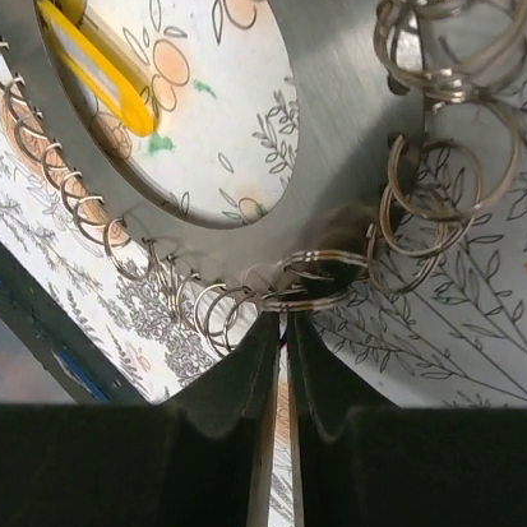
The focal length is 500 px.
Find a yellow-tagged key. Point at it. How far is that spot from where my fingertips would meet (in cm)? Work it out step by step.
Where the fingertips would meet: at (282, 319), depth ≈ 14.9 cm
Yellow-tagged key: at (75, 50), depth ≈ 14.3 cm
Ahead = object depth - fingertip depth = 14.3 - 14.9 = -0.6 cm
Right of the fingertips ≈ -6.0 cm
Down from the fingertips ≈ -7.8 cm
Total distance = sqrt(ahead^2 + right^2 + down^2) = sqrt((-0.6)^2 + (-6.0)^2 + (-7.8)^2) = 9.9 cm
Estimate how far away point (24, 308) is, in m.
0.332
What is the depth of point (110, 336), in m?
0.257
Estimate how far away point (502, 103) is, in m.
0.085
